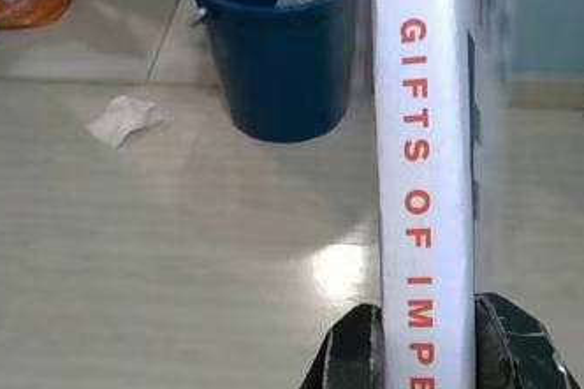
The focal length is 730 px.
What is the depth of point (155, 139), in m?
1.221
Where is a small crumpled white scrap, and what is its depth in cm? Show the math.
Location: (124, 117)
Edges: (93, 136), (152, 101)
Apparent size = sqrt((152 - 93)**2 + (136 - 101)**2) = 69 px
Physical size ~ 11.8 cm
Distance = focal length * physical size / apparent size = 730 * 11.8 / 69 = 124.8 cm
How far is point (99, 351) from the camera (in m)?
0.946
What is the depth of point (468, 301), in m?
0.087
